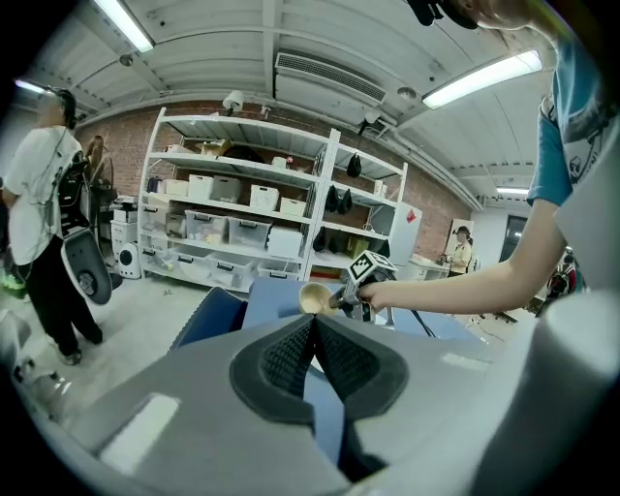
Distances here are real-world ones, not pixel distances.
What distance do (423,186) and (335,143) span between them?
2.273 m

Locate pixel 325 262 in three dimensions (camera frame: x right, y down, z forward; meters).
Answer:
(0.164, 0.188, 1.574)

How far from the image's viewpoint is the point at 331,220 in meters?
2.117

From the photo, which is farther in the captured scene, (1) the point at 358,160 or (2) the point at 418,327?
(1) the point at 358,160

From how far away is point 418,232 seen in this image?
2.578m

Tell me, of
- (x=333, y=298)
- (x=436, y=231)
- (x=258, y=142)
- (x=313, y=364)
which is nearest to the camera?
(x=313, y=364)

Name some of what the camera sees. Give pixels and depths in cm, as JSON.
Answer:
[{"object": "round tan bowl", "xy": [313, 295], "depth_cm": 42.8}]

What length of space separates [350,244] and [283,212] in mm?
1121

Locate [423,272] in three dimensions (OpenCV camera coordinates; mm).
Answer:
(1917, 476, 2106)

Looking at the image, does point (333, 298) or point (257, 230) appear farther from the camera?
point (257, 230)

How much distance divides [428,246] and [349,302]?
3.525m

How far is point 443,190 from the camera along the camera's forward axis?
251.8 centimetres

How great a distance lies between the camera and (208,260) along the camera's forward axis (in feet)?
4.086

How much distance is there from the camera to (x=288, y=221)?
196.0 cm

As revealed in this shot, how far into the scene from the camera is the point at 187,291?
1.269 m

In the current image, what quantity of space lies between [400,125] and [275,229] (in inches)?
87.76

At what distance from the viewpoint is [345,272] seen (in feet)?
7.178

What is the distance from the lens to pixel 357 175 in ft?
4.541
